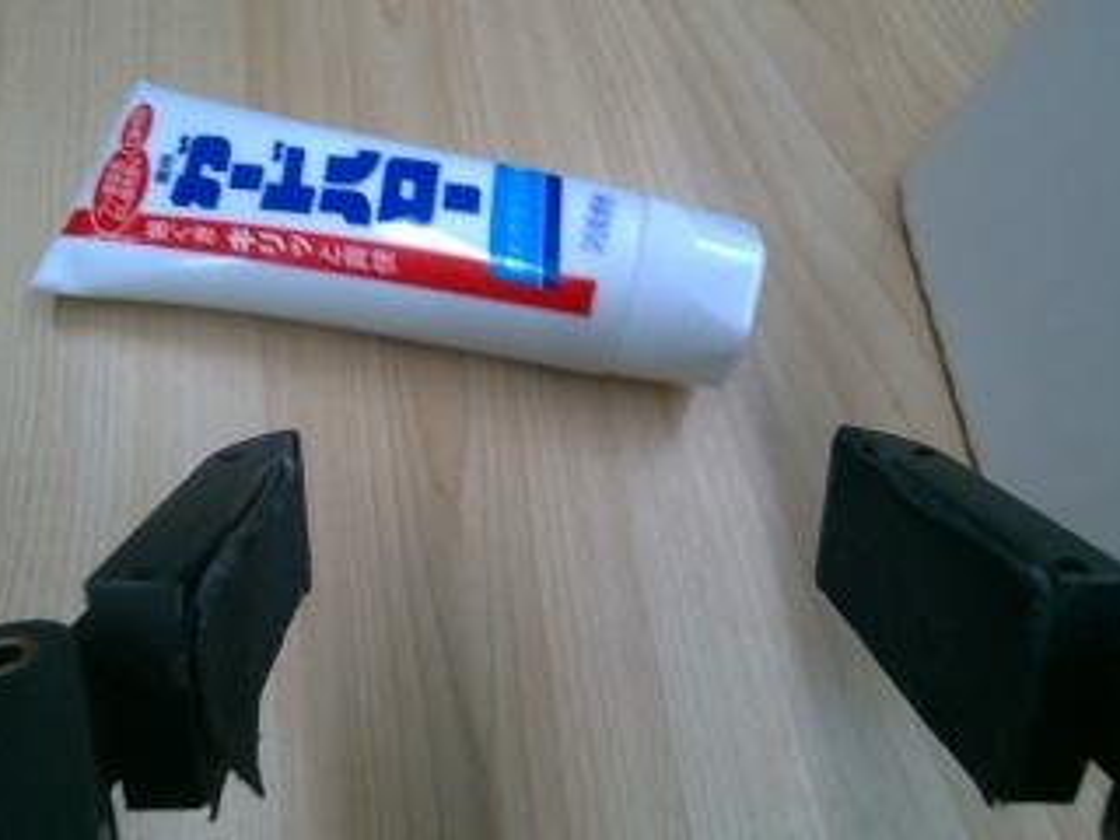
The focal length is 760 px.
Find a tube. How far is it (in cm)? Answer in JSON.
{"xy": [404, 229], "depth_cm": 15.5}
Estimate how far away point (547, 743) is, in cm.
14.9
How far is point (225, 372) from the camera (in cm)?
17.0
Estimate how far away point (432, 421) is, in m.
0.172
